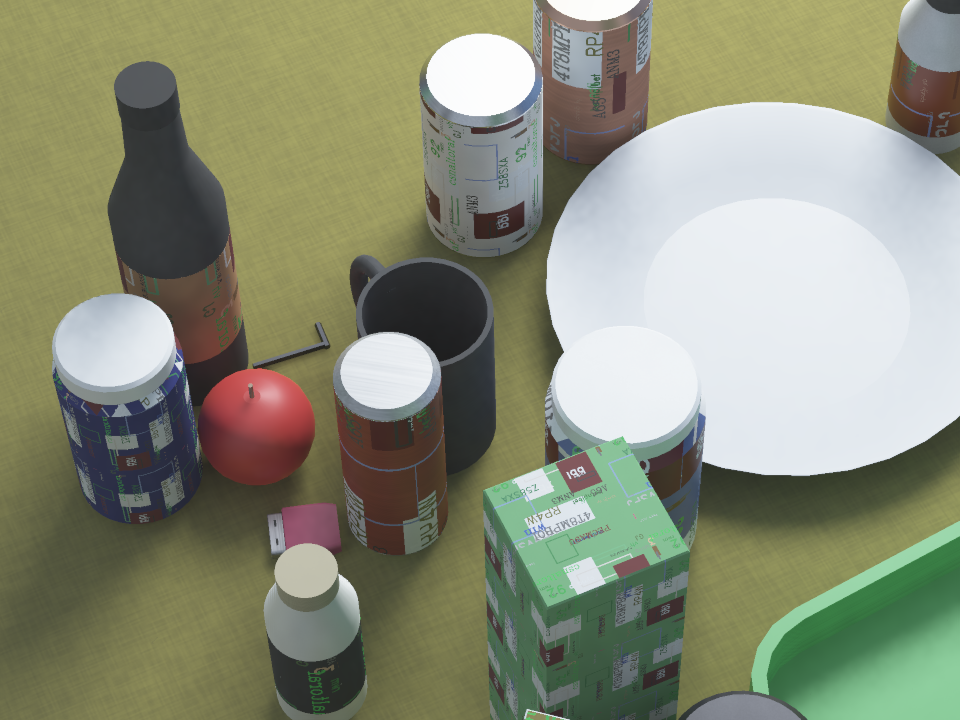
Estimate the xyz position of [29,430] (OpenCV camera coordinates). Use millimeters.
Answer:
(-243, 38, 1502)

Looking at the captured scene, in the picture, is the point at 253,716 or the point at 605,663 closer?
the point at 605,663

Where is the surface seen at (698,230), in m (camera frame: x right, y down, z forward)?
(0.123, -0.073, 1.567)

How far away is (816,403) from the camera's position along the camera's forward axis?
4.914 ft

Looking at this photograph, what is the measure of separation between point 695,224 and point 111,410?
374 mm

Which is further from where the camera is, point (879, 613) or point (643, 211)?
point (643, 211)

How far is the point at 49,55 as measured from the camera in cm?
165.8

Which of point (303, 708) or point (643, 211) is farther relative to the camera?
point (643, 211)

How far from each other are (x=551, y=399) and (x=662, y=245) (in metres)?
0.230

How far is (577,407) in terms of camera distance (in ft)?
4.412

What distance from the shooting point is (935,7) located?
1521mm

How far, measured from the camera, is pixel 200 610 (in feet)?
4.708

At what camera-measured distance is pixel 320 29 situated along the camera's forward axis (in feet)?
5.464

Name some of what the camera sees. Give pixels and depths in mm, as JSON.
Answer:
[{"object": "bottle", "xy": [175, 230], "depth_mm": 1390}, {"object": "can", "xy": [482, 144], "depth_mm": 1477}]

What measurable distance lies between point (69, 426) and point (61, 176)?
9.56 inches

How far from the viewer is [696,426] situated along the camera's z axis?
53.45 inches

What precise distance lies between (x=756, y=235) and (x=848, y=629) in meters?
0.256

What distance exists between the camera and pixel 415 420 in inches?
53.20
